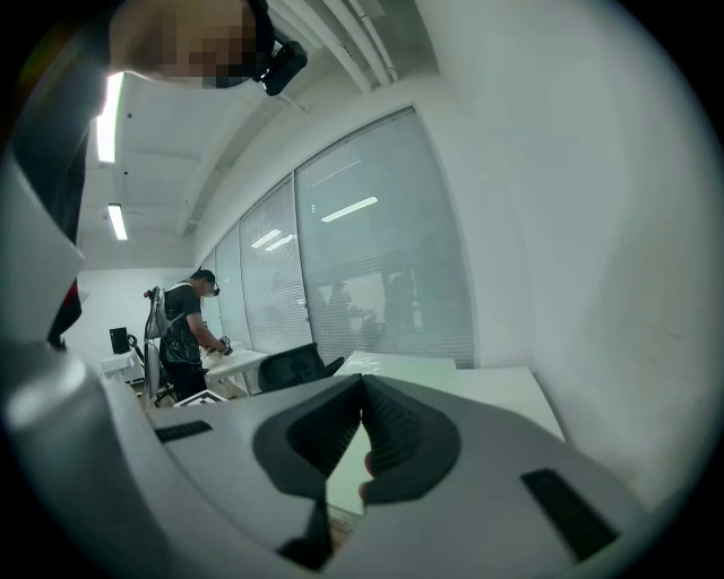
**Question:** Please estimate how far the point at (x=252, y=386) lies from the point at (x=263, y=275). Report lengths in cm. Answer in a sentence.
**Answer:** The actual distance between the point at (x=252, y=386) and the point at (x=263, y=275) is close to 148.6 centimetres.

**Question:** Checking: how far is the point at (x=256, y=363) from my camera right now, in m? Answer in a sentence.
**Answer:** The point at (x=256, y=363) is at a depth of 1.345 metres.

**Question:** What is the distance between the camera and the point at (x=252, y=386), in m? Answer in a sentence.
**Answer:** The distance from the camera to the point at (x=252, y=386) is 1.785 metres.

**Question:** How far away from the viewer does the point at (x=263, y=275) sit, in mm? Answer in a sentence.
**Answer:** Relative to the camera, the point at (x=263, y=275) sits at a depth of 1518 millimetres.

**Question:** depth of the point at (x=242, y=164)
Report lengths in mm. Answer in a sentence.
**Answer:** From the viewpoint of this photo, the point at (x=242, y=164) is 1856 millimetres away.

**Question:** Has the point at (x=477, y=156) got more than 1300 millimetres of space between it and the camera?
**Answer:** no

